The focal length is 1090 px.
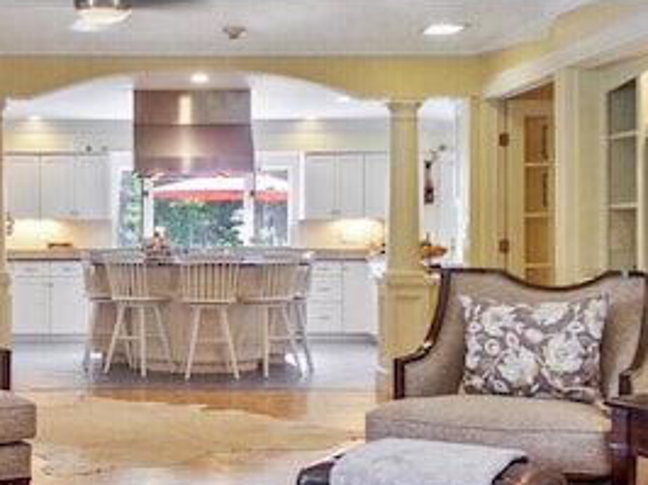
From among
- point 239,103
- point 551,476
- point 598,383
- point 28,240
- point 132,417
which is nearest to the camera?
point 551,476

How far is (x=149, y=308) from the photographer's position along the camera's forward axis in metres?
8.17

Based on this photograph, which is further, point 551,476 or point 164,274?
point 164,274

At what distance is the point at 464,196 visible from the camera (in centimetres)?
773

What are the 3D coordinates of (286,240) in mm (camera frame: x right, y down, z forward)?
(-419, -27, 11856)

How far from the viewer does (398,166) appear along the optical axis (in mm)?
7827

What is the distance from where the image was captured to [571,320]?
3.81 m

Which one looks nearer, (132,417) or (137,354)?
(132,417)

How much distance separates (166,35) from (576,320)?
3.66 m

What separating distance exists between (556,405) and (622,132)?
2872 millimetres

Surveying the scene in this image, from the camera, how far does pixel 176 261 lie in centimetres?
806

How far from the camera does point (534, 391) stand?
3782mm

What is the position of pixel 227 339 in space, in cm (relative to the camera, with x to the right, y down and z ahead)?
(-71, 71, 799)

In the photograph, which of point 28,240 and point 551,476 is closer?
point 551,476

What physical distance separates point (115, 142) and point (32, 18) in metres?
5.38

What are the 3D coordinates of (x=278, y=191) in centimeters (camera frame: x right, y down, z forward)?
(-50, -55, 1185)

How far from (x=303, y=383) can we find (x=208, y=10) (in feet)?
9.50

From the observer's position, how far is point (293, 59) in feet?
24.7

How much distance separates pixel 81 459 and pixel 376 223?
7226mm

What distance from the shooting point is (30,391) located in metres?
7.05

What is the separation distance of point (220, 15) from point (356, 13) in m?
0.74

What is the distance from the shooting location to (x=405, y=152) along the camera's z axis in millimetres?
7799

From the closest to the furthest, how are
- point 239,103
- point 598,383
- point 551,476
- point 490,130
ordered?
point 551,476 → point 598,383 → point 490,130 → point 239,103
